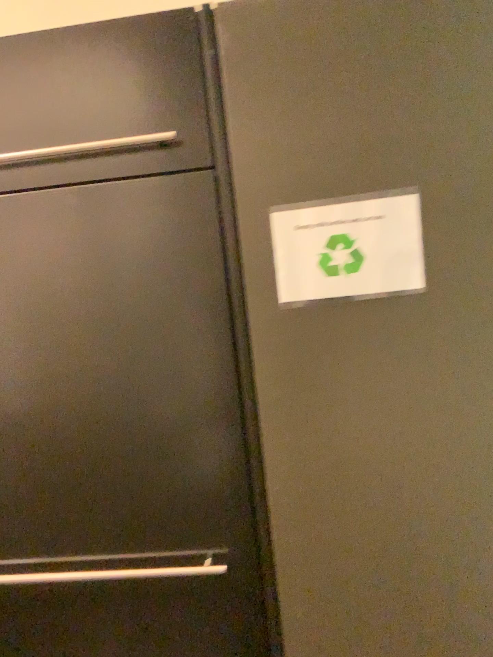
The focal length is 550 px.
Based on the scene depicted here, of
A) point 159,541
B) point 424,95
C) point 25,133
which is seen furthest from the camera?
point 159,541

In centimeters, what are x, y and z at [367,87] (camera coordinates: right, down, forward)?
(17, -33, 77)

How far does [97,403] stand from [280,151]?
48cm

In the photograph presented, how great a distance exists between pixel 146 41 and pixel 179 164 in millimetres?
182

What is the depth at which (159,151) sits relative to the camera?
0.81 meters

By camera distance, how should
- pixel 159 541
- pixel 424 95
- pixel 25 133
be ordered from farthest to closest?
pixel 159 541 → pixel 25 133 → pixel 424 95

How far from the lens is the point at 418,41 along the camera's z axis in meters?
0.76

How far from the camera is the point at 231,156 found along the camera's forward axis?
2.63 feet

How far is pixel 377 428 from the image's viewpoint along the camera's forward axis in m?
0.83

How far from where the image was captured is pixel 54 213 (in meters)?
0.83

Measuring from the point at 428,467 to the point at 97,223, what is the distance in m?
0.63

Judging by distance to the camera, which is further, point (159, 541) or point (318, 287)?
point (159, 541)

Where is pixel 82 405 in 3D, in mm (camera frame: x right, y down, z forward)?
(-260, 134, 867)

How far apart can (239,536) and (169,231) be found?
496 millimetres

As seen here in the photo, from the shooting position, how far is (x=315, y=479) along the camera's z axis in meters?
0.85

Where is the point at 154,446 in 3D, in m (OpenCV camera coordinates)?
(-0.14, 0.20, 0.86)

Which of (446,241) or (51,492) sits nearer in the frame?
(446,241)

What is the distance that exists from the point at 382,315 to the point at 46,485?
0.60 m

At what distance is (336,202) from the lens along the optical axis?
0.79 m

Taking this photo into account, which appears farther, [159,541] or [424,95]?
[159,541]

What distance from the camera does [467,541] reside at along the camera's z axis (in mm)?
845

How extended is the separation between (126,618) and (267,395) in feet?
1.51

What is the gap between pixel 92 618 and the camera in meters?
0.93
